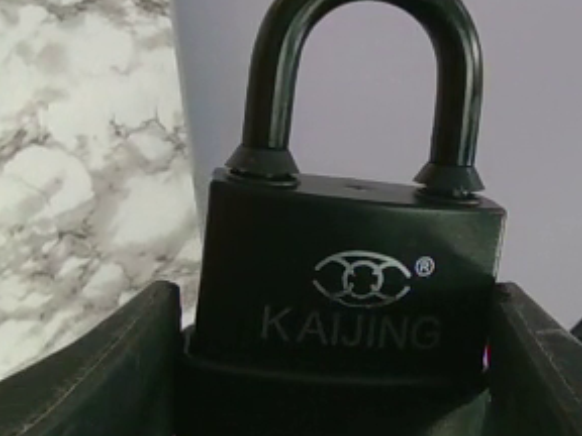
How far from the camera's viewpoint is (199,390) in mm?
132

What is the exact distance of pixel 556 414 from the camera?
0.284 ft

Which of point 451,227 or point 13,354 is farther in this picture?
point 13,354

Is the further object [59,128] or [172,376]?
[59,128]

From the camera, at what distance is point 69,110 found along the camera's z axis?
55.0 centimetres

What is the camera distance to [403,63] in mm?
620

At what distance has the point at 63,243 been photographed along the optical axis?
552mm

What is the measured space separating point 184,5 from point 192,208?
0.17m

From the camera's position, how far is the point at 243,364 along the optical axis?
133 mm

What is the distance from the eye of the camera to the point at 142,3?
61.0cm

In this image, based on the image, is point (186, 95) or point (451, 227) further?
point (186, 95)

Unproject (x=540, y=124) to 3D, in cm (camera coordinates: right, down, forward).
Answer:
(19.0, -7.1, 58.5)

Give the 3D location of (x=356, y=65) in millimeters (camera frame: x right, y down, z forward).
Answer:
(54, -124, 637)

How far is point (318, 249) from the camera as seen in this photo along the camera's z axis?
0.13m

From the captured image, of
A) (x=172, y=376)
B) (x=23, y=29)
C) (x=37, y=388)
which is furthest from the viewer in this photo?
(x=23, y=29)

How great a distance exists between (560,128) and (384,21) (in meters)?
0.16

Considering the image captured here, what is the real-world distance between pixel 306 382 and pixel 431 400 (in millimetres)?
22

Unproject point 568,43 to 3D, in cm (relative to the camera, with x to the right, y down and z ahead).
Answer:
(20.2, -12.7, 55.7)

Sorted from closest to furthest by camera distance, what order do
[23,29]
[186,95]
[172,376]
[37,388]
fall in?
[37,388] < [172,376] < [23,29] < [186,95]

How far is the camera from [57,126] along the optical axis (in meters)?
0.54

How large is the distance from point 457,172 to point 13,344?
0.44 m

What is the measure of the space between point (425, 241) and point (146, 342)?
48 mm

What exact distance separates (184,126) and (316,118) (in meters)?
0.11
